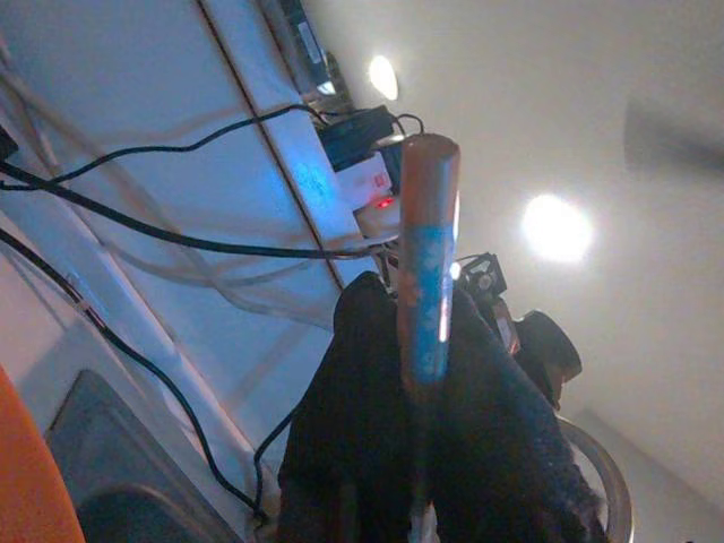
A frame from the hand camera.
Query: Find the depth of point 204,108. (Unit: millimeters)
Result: Looks like 353 millimeters.
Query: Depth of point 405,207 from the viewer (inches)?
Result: Roughly 2.4 inches from the viewpoint.
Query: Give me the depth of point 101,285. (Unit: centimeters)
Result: It's 37.2 centimeters away.
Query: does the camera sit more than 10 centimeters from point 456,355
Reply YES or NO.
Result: NO
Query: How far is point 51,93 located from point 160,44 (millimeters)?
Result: Approximately 83 millimeters.
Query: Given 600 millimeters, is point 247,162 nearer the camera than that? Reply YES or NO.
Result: YES
